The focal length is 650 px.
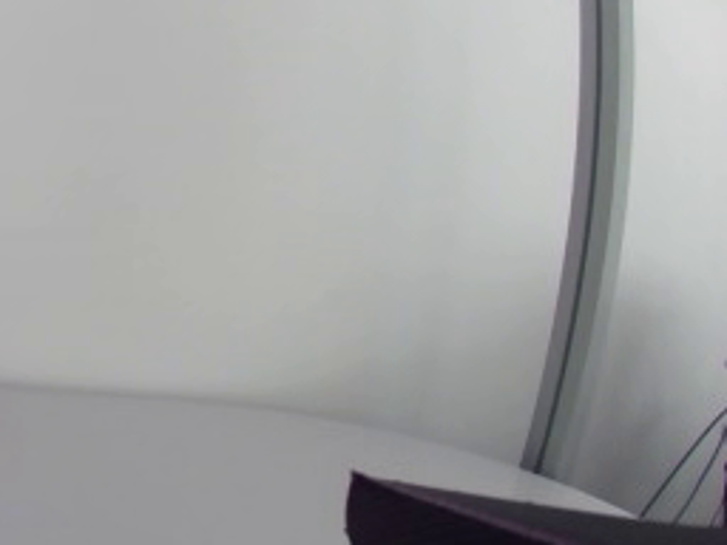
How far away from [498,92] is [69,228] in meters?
0.63

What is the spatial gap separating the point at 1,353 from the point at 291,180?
1.389 ft

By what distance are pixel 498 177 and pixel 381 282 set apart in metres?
0.24

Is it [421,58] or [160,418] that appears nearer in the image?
[160,418]

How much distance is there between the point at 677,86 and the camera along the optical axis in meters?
1.08

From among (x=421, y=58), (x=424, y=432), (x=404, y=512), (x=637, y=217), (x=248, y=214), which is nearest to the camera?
(x=404, y=512)

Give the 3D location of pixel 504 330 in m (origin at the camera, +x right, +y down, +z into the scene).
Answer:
(0.219, 0.084, 0.977)

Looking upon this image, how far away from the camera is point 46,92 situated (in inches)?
26.56

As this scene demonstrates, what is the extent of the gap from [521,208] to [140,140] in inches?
21.88

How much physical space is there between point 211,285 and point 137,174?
0.17m

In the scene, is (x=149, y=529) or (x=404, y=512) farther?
(x=149, y=529)

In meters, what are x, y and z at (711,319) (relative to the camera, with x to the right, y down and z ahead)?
(0.739, 0.076, 1.205)

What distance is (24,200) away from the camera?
26.77 inches

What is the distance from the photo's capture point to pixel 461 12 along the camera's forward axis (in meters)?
0.88

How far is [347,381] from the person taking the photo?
0.88 meters

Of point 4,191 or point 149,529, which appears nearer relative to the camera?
point 149,529

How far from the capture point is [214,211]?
2.548ft

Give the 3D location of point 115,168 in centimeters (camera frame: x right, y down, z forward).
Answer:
(-28.9, -12.7, 72.0)

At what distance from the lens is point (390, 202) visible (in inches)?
34.26

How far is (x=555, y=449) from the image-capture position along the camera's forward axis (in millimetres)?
731

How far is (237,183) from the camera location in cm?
78.4

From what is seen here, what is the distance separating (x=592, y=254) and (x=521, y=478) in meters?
0.26

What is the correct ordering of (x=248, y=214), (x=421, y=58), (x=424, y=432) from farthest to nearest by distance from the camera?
1. (x=424, y=432)
2. (x=421, y=58)
3. (x=248, y=214)
